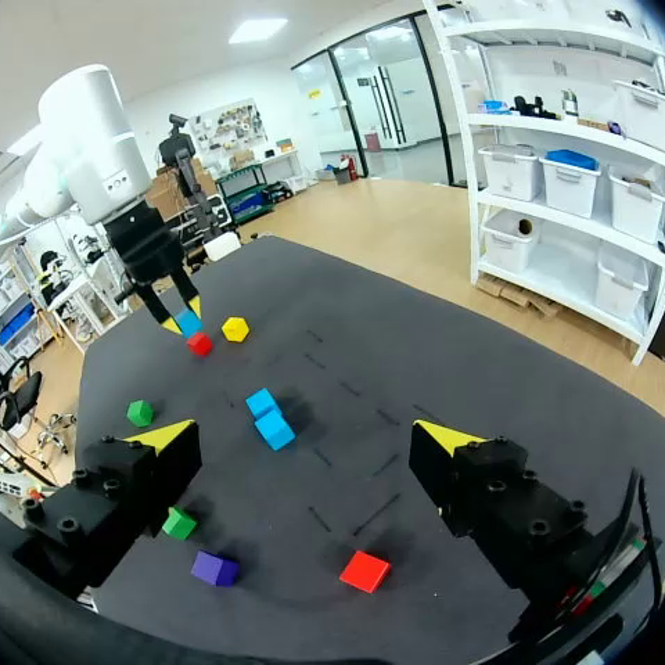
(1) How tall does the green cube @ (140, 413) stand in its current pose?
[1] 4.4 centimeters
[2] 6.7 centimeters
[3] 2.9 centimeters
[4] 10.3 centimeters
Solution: 3
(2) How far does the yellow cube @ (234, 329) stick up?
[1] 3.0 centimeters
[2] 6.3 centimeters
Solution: 1
